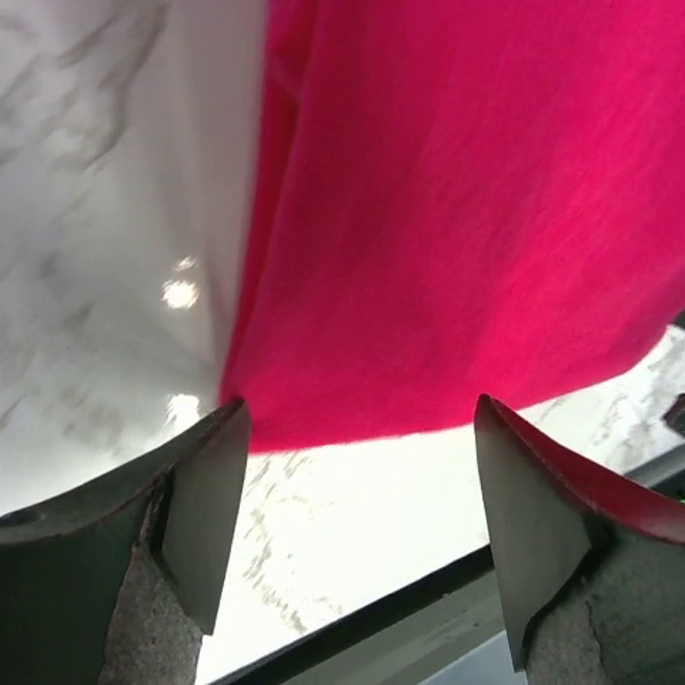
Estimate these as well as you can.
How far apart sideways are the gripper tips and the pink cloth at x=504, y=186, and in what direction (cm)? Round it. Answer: Should be 4 centimetres right.
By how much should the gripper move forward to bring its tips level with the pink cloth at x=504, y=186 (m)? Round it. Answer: 0.05 metres forward.
